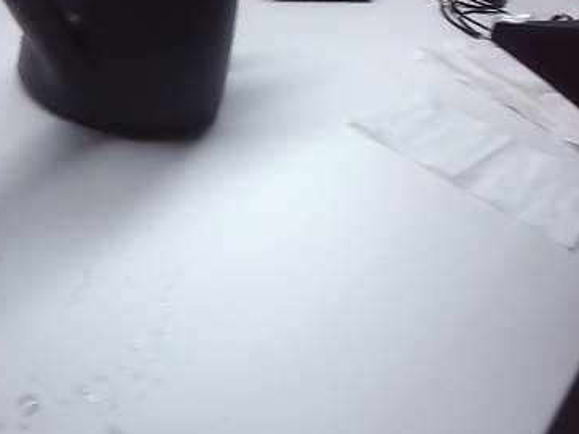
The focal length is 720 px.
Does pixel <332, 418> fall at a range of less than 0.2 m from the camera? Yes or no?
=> no
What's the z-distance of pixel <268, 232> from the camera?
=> It's about 0.407 m away.
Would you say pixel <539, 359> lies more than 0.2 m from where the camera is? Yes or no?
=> yes
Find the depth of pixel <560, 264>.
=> 0.480 m from the camera.
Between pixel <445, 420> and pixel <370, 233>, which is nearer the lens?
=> Pixel <445, 420> sits closer.
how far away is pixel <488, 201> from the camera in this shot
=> The depth is 0.523 m.
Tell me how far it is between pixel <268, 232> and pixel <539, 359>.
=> Looks like 0.158 m.
